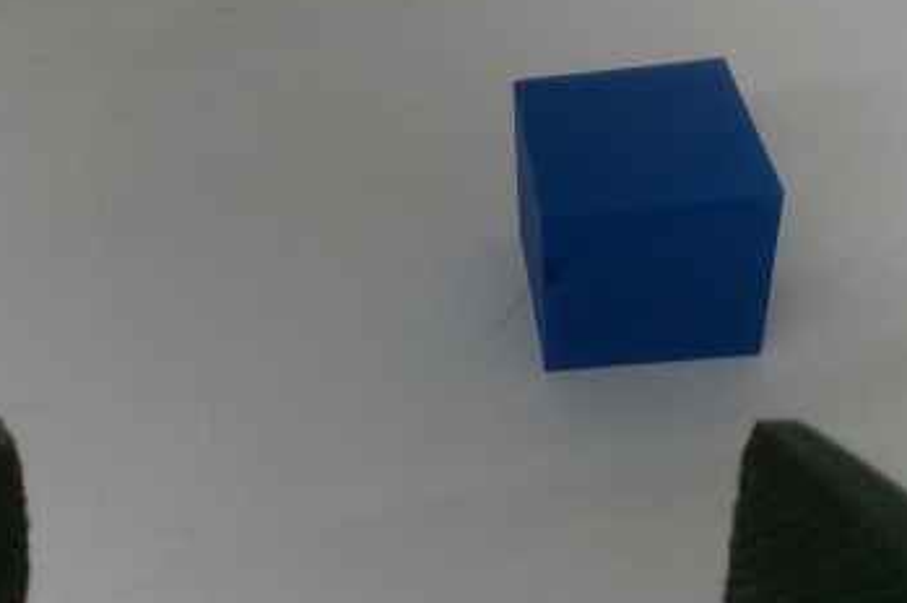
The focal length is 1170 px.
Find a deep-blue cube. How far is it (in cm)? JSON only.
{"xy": [645, 211], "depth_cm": 24.8}
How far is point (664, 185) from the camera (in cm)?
25.1
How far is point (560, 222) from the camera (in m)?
0.251
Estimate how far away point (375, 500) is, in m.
0.262
